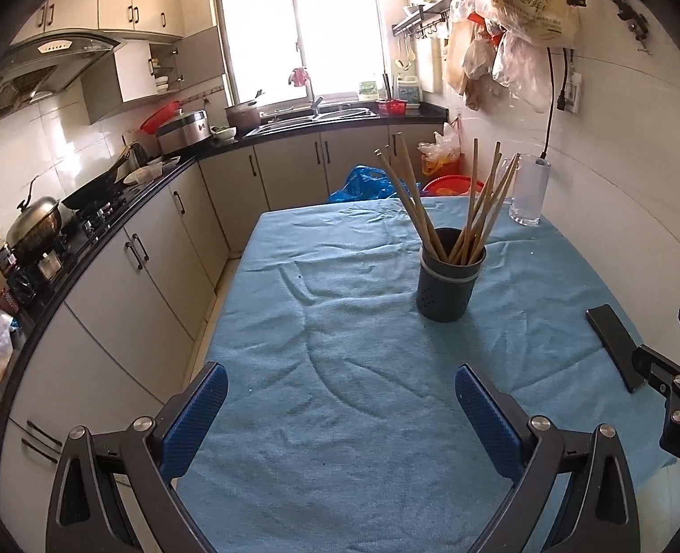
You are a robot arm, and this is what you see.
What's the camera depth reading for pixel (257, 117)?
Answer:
155.9cm
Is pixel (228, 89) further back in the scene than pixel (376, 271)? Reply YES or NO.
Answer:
YES
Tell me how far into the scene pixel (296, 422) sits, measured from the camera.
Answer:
26.2cm
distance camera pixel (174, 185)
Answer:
111.3cm
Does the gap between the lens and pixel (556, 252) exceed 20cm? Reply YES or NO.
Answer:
YES
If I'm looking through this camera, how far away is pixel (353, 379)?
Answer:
29.7cm
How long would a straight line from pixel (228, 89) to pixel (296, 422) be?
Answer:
211.1cm
